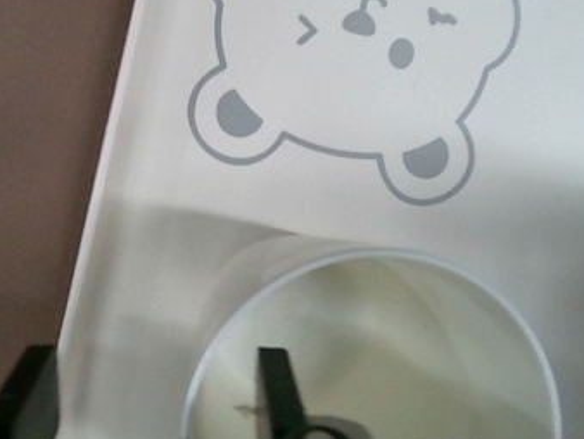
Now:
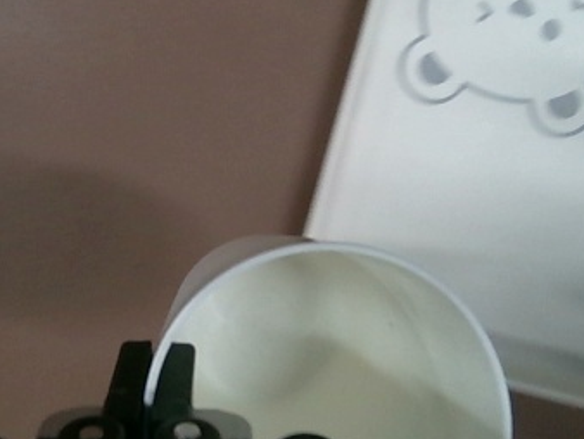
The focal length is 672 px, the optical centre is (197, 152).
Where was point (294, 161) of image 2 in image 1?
[41, 258]
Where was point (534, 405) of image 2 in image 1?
out of view
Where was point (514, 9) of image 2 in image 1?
[347, 25]
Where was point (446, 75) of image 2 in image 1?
[257, 122]
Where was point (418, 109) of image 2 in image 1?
[221, 172]
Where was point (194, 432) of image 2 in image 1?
on the gripper
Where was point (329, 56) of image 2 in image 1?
[84, 100]
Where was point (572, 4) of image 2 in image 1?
[428, 16]
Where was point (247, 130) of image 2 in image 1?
out of view
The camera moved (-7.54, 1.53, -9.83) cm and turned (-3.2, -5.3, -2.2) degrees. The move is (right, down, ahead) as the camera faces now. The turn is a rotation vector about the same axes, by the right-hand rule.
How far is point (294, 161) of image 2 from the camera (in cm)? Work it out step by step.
In image 1: (41, 258)
Lens distortion: small
Corrected for the turn = (41, 258) rotated by (3.2, 5.3, 2.2) degrees = (103, 214)
Disparity in x = 103 - 294 = -191 px
Pixels from centre = 103 - 197 = -94 px
Depth = (focal length * move right - pixels from centre * move ahead) / disparity = (672 * (-7.54) - (-94) * (-9.83)) / (-191) = (-5066.88 - 924.02) / (-191) = -5990.9 / (-191) = 31.4 cm
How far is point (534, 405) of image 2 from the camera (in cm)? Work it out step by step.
In image 1: out of view, so can't triangulate
Depth ~ 31.9 cm
